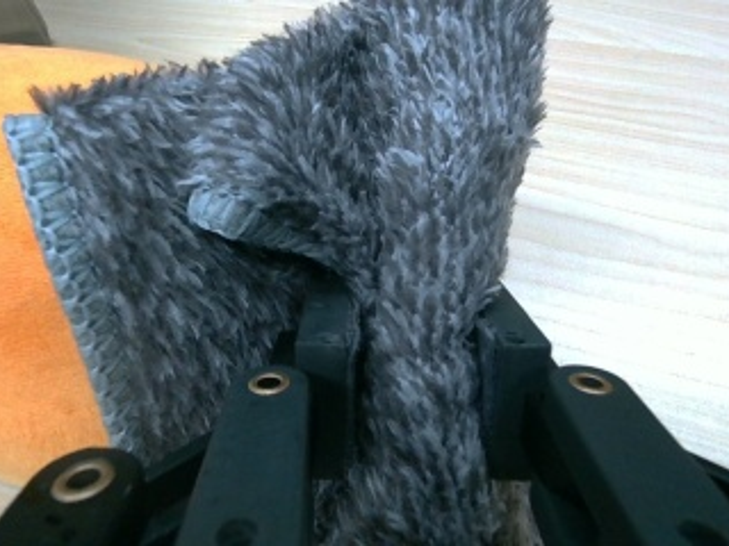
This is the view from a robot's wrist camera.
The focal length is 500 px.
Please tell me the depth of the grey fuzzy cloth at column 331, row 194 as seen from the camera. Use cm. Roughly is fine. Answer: 9 centimetres
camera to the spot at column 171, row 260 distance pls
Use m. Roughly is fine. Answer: 0.09 metres
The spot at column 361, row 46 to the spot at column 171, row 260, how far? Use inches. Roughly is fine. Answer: 2 inches
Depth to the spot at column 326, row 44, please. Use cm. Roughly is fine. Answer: 9 centimetres
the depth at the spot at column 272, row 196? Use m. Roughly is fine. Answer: 0.08 metres
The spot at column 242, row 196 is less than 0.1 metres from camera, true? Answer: Yes
